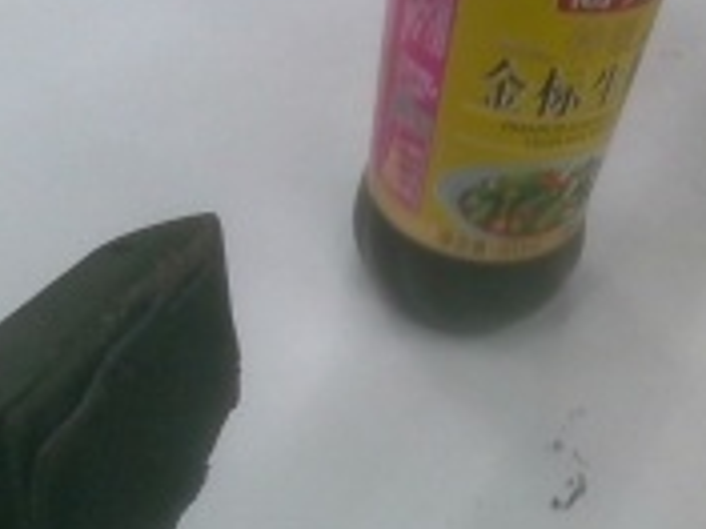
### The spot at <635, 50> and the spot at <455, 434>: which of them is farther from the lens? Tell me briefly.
I'd go with the spot at <455, 434>.

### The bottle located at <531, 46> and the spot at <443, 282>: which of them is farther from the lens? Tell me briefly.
I'd go with the spot at <443, 282>.

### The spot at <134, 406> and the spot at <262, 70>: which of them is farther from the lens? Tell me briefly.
I'd go with the spot at <262, 70>.

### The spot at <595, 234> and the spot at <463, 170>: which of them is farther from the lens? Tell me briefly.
I'd go with the spot at <595, 234>.

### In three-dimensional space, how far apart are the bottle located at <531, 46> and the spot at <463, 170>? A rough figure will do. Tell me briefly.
They're about 4cm apart.

